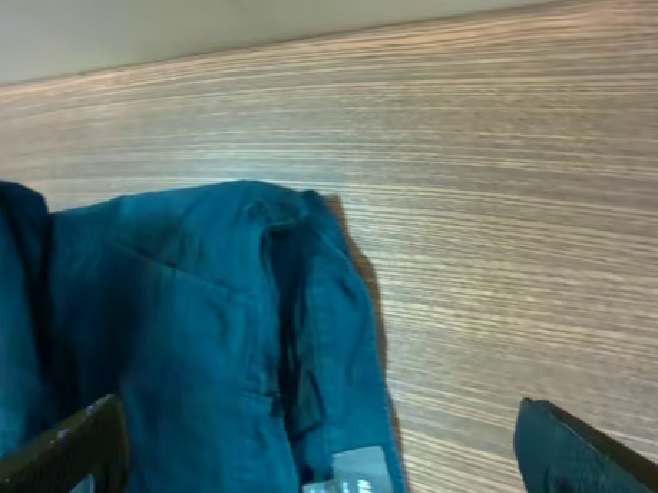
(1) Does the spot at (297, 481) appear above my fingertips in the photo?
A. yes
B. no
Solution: B.
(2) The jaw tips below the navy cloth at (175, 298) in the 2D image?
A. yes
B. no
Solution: A.
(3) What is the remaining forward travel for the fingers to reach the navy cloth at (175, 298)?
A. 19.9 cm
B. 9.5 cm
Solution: A.
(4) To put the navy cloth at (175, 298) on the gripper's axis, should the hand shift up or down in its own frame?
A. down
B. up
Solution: A.
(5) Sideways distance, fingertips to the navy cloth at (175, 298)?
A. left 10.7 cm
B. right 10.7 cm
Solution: A.
